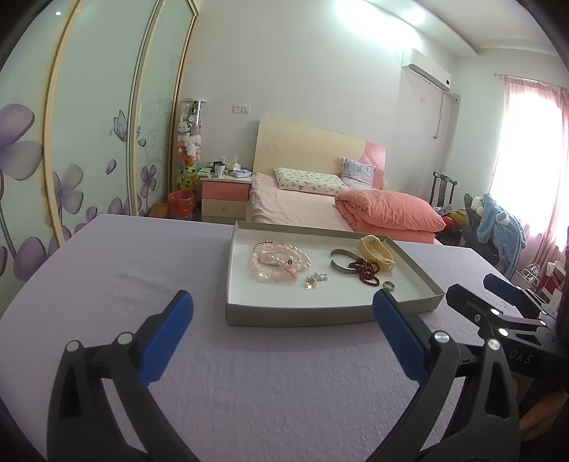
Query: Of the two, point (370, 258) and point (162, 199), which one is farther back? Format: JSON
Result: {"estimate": "point (162, 199)"}
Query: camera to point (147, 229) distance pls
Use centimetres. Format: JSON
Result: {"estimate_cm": 37}
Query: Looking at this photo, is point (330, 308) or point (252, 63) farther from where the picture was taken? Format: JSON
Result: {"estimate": "point (252, 63)"}
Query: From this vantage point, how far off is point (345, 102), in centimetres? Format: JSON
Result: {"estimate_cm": 201}
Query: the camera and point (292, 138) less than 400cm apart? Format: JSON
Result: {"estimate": true}
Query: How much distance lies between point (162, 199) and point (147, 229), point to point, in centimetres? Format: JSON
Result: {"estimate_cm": 184}
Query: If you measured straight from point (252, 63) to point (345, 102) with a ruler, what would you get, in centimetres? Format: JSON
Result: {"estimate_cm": 108}
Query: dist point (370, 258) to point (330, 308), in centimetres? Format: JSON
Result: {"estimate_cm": 19}
